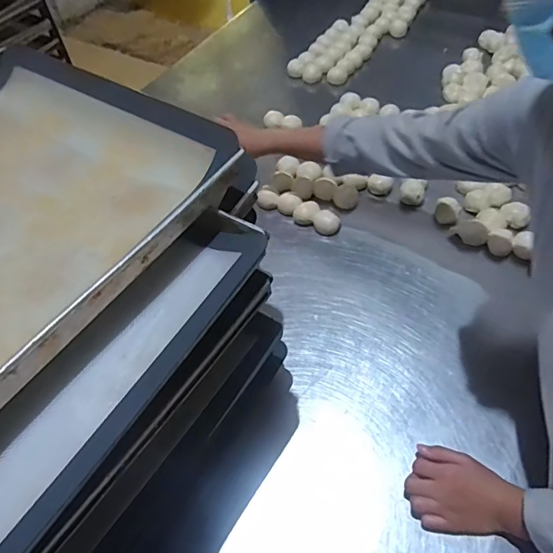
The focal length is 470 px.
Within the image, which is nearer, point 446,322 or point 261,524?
point 446,322

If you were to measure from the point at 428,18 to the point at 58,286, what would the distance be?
119.5cm

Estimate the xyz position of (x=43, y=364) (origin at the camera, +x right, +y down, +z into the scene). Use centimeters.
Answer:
(-17.7, 6.7, 36.0)

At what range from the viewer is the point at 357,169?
28.12 inches

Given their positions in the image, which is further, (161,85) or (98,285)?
(161,85)

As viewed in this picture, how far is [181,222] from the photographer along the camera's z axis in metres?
0.43

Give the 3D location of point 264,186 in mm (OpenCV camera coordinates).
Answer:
(-22, -165, 868)

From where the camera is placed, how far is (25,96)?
0.55 meters

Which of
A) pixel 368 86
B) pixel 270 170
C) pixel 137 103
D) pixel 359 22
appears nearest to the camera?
pixel 137 103

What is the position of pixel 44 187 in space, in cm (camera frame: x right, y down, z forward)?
(-23.6, -9.1, 48.1)

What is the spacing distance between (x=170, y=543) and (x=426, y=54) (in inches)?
44.17

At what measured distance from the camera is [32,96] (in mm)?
544

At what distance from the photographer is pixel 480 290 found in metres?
0.72

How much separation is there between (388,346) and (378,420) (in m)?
0.11

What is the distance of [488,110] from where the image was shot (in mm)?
548

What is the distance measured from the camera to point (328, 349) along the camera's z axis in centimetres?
68.6

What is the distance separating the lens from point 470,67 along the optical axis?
1049 mm

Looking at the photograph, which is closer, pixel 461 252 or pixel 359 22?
pixel 461 252

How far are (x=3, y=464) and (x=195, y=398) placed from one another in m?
0.16

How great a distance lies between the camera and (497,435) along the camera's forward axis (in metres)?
0.59

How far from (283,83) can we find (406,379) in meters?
0.77

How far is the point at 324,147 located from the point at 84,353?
47.2 centimetres

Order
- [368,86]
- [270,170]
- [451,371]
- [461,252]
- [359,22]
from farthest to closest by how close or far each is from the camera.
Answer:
[359,22]
[368,86]
[270,170]
[461,252]
[451,371]
